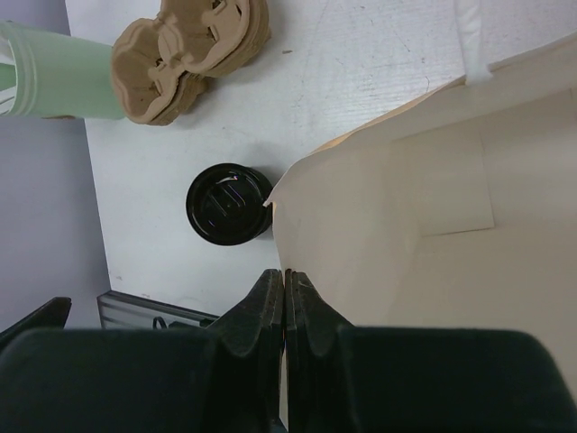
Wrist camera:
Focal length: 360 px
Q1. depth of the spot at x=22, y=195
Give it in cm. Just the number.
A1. 55.3

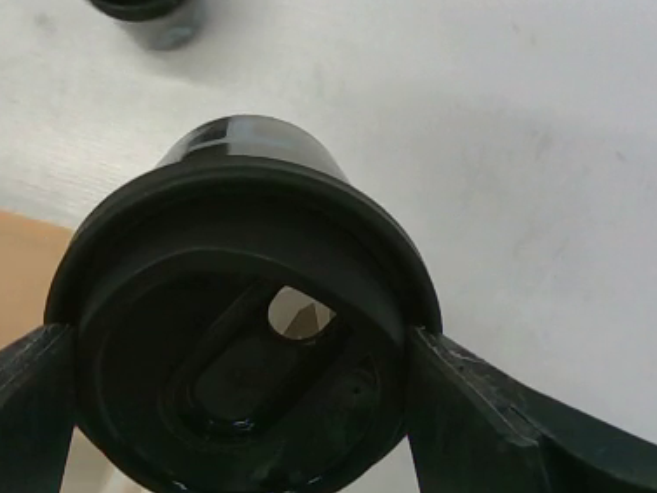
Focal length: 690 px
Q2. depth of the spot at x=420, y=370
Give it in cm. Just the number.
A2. 13.4

